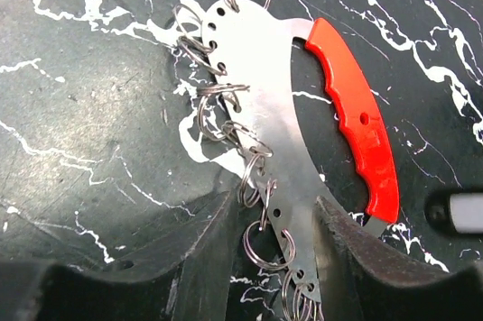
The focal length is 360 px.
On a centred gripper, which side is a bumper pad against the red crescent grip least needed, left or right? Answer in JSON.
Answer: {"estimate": "left"}
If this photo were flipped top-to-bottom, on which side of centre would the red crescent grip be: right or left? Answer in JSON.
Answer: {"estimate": "right"}
